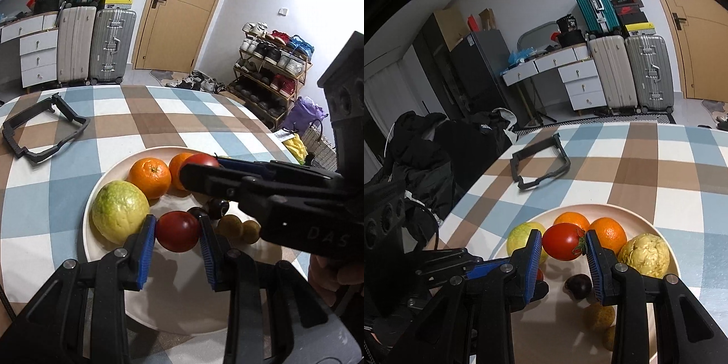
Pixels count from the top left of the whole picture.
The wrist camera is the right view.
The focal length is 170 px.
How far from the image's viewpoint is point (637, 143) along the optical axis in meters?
0.282

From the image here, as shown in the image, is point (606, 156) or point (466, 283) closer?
point (466, 283)

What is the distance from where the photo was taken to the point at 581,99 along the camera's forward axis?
1491 mm

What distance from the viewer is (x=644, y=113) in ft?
4.179

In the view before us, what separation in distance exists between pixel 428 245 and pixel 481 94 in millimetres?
1984

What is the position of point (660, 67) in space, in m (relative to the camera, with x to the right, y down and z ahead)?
(0.873, -0.952, 0.917)

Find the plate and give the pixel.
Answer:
(664, 238)

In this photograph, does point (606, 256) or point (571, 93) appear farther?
point (571, 93)

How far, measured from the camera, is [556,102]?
2.055 metres

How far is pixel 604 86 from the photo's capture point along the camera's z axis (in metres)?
1.293

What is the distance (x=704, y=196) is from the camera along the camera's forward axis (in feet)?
0.488

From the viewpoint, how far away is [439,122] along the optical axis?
70.3 cm

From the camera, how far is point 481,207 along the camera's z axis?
0.322 metres

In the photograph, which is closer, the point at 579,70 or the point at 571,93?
the point at 579,70

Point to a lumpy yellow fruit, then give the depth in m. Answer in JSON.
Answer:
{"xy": [644, 256], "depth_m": 0.101}

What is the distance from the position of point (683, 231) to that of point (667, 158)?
136 mm

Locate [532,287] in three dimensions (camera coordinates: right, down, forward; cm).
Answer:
(-0.8, 5.3, 7.6)

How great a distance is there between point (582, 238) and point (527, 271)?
54mm

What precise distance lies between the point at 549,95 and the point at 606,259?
2261 millimetres
